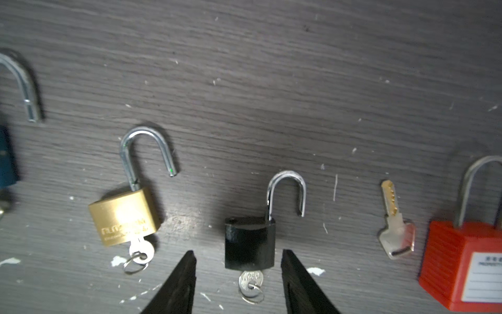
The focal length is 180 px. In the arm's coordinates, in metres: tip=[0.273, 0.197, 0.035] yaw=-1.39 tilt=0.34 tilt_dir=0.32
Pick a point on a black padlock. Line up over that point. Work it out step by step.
Black padlock: at (248, 242)
Going straight down, the gripper lands at: (238, 246)
Offset right in the image ≈ 0.005 m
Offset up in the image ≈ 0.002 m
Image right, in the arm's axes = (cos(yaw), sin(yaw)) = (cos(-1.39), sin(-1.39)) = (0.180, -0.984)
Image up, in the arm's axes = (-sin(yaw), cos(yaw)) = (0.984, 0.180)
Move = offset right × image right + offset up × image up = 0.005 × (0.180, -0.984) + 0.002 × (0.984, 0.180) = (0.003, -0.005) m
Goal = tip + move = (0.273, 0.197) + (0.003, -0.005) = (0.276, 0.192) m
Length of the move = √(0.003² + (-0.005)²) = 0.006 m
Lined up before the move (within 0.02 m)? 0.006 < 0.02, so yes
